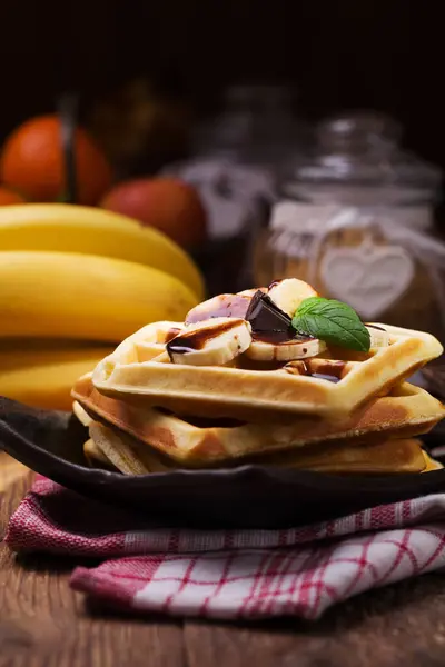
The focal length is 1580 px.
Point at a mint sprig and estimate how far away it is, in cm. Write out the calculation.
Pixel: (332, 324)
Edge pixels: (297, 308), (369, 340)
Size in pixels = √((369 − 297)² + (340 − 308)²) = 79 px
Real size ≈ 3.0 cm
Distance from the camera = focal length × real size ÷ size in pixels = 1580 × 3.0 ÷ 79 = 60.0 cm
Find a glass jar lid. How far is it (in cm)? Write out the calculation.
Pixel: (365, 155)
Edge pixels: (316, 147), (439, 170)
Size in pixels = √((439 − 316)² + (170 − 147)²) = 125 px
Real size ≈ 7.7 cm
Distance from the camera = focal length × real size ÷ size in pixels = 1580 × 7.7 ÷ 125 = 97.3 cm
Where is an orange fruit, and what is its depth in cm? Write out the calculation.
Pixel: (161, 207)
Edge pixels: (112, 188), (206, 225)
Size in pixels = √((206 − 112)² + (225 − 188)²) = 101 px
Real size ≈ 6.4 cm
Distance from the camera = focal length × real size ÷ size in pixels = 1580 × 6.4 ÷ 101 = 100.1 cm
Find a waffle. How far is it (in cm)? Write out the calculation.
Pixel: (305, 458)
Edge pixels: (85, 448), (438, 465)
Size in pixels = √((438 − 85)² + (465 − 448)²) = 353 px
Real size ≈ 13.4 cm
Distance from the camera = focal length × real size ÷ size in pixels = 1580 × 13.4 ÷ 353 = 60.0 cm
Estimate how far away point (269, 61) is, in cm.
136.5
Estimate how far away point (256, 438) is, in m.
0.586
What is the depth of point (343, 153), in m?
0.981
